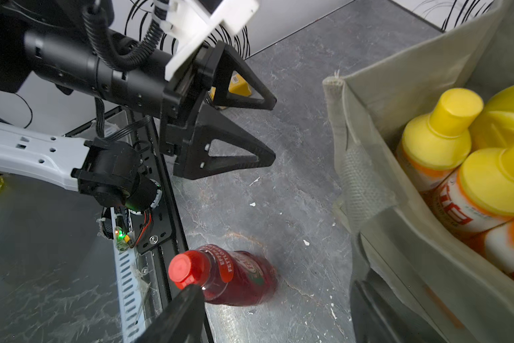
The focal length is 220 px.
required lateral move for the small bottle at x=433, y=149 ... right
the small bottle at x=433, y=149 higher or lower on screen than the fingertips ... higher
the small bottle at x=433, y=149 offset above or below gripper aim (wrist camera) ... 1.3 centimetres up
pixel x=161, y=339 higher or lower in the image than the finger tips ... lower
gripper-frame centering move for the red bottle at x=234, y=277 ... 4.3 centimetres to the left / 10.6 centimetres down
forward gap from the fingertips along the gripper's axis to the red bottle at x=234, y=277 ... 9.0 centimetres
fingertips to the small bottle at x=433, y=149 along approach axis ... 11.5 centimetres
